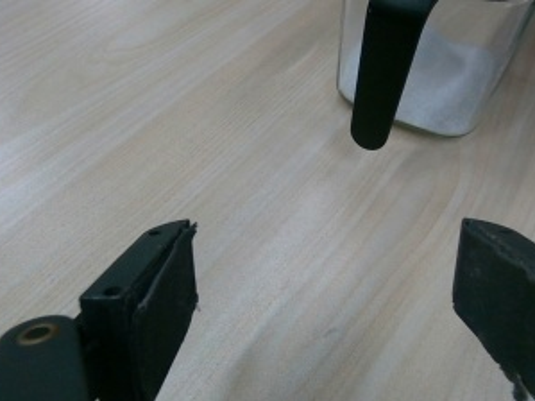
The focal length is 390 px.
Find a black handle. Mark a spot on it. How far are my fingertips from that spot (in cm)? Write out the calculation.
Where the fingertips would meet: at (328, 240), depth ≈ 11.4 cm
Black handle: at (385, 54), depth ≈ 12.9 cm
Ahead = object depth - fingertip depth = 12.9 - 11.4 = 1.5 cm
Right of the fingertips ≈ 2.0 cm
Down from the fingertips ≈ -6.1 cm
Distance = sqrt(ahead^2 + right^2 + down^2) = sqrt(1.5^2 + 2.0^2 + (-6.1)^2) = 6.6 cm
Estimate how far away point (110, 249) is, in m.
0.158
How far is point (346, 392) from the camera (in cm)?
12.7
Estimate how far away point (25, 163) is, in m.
0.185
